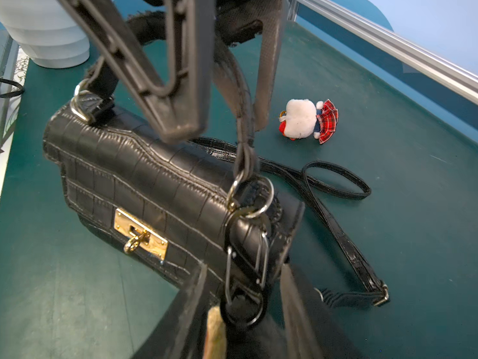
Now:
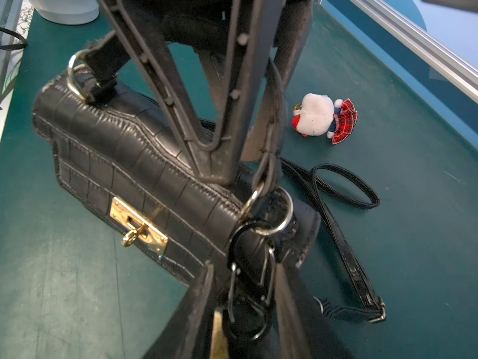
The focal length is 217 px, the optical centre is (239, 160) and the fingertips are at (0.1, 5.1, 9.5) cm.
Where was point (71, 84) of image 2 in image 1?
[76, 109]
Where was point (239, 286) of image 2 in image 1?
[235, 278]
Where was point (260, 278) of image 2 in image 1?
[255, 263]
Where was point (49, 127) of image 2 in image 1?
[58, 151]
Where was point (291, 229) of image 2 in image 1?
[276, 213]
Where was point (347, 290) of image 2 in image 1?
[350, 279]
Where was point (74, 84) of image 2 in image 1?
[79, 109]
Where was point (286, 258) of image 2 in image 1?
[275, 243]
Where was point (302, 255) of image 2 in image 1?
[289, 238]
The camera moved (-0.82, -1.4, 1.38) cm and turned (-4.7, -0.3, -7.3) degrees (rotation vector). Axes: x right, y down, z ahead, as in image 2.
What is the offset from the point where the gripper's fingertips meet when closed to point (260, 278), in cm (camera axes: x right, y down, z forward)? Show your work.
Match in image 1: (255, 263)
Lens distortion: small
With the camera's turn undone = (255, 263) rotated by (4.7, 0.3, 7.3) degrees = (244, 243)
Disparity in y = 243 - 278 = -35 px
Pixels from centre = 243 - 160 = 83 px
Depth = (focal length * move down - pixels from centre * move ahead) / disparity = (217 * (-1.4) - 83 * 1.38) / (-35) = (-303.8 - 114.54) / (-35) = -418.34 / (-35) = 12.0 cm
Right of the camera ≈ 1.2 cm
Down from the camera ≈ 6.1 cm
Offset = (right, down, depth) - fingertips = (1.2, 6.1, 12.0) - (0.1, 5.1, 9.5) = (1.1, 1.0, 2.5) cm
Between the fingers? no
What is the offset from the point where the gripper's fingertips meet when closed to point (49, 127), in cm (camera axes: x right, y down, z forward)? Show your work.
Match in image 1: (58, 151)
Lens distortion: small, but non-square pixels can throw off triangulation
Depth by eye ≈ 14.0 cm
Right of the camera = (x - centre x) * depth / focal length = (49 - 239) * 14.0 / 217 = -12.3 cm
Down from the camera = (y - centre y) * depth / focal length = (127 - 160) * 14.0 / 217 = -2.1 cm
Offset = (right, down, depth) - fingertips = (-12.3, -2.1, 14.0) - (0.1, 5.1, 9.5) = (-12.4, -7.2, 4.5) cm
Between the fingers? no
